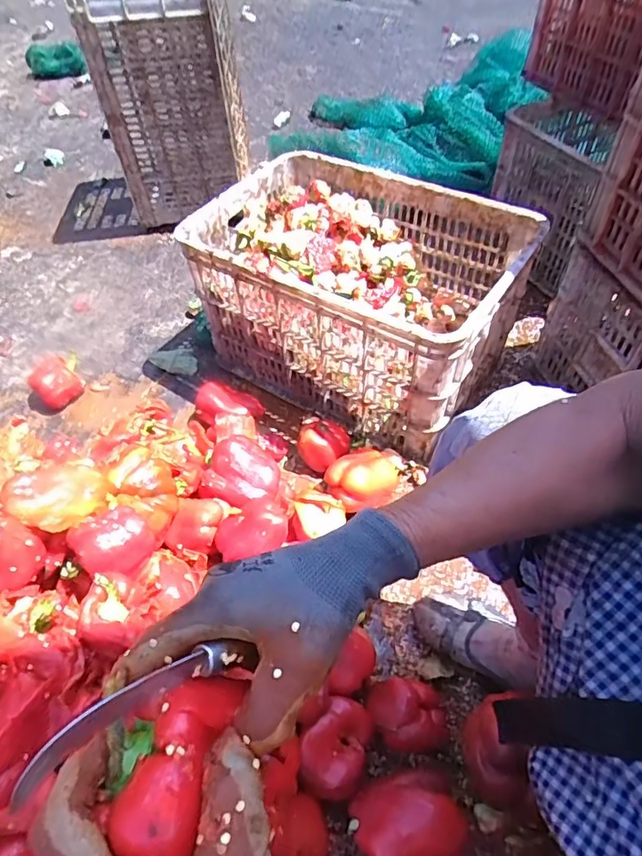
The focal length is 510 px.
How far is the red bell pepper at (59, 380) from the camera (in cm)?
101.6
